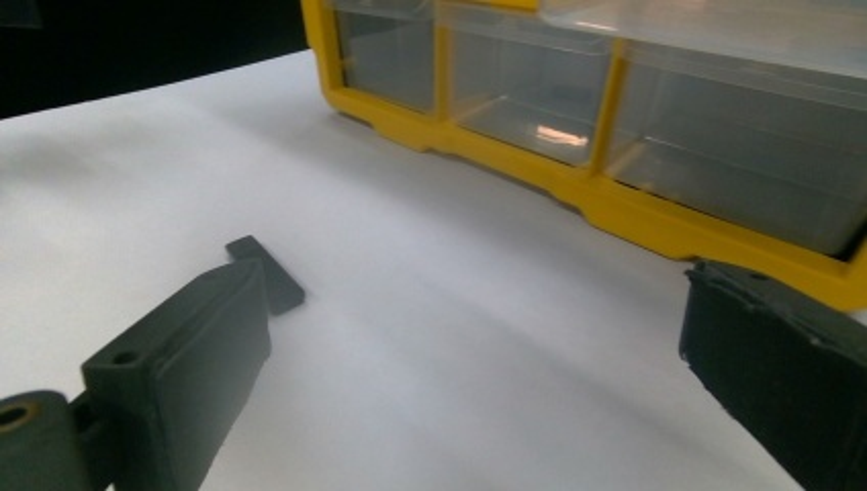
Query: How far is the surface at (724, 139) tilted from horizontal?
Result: 90°
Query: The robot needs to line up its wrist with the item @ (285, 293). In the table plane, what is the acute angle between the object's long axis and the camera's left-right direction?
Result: 50°
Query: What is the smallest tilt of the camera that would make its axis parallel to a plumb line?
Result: 52°
